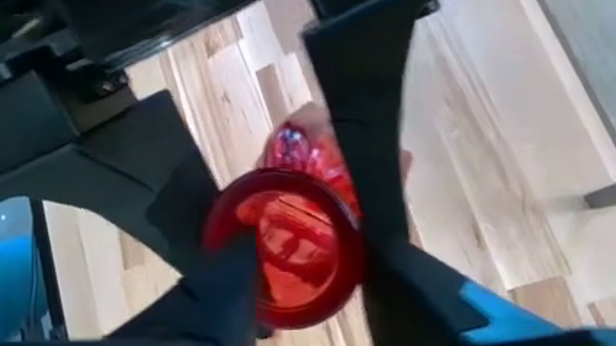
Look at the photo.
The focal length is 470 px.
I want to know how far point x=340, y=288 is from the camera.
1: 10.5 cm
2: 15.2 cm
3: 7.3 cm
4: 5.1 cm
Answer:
1
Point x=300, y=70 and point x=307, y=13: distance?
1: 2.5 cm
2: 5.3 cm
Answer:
2
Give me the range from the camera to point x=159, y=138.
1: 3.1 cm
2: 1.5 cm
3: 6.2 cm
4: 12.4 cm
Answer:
4
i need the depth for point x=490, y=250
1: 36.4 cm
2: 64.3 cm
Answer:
1
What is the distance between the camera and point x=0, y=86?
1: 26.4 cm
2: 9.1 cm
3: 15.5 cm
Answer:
2
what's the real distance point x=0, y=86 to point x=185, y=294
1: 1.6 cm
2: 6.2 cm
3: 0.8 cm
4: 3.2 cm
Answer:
2
